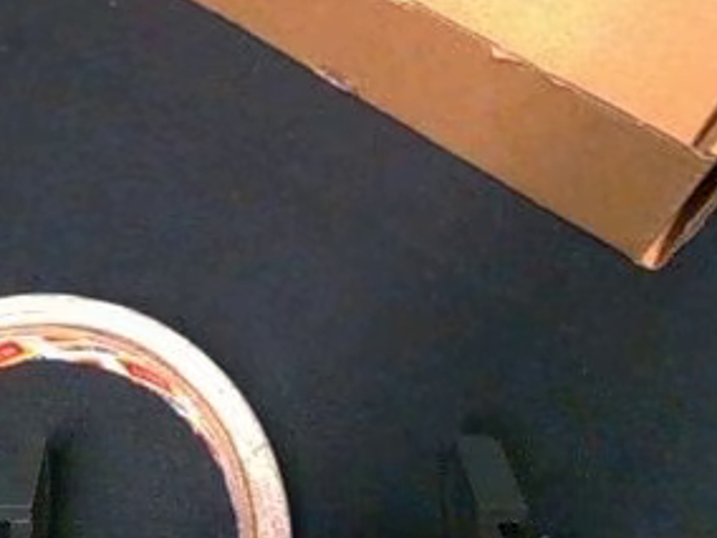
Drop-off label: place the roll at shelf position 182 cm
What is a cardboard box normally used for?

It is normally used for storing or shipping things.

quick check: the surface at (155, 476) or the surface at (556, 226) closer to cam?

surface at (155, 476)

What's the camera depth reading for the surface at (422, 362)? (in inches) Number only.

7.9

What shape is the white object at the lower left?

Round, like a ring

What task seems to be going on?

The gripper seems to be positioned to pick up the white ring-shaped roll, though the exact task isn't certain.

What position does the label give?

The label gives a shelf position of 182 cm.

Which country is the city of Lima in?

Lima is in Peru.

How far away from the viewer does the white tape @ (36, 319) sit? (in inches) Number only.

7.6

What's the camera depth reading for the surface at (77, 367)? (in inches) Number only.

7.6

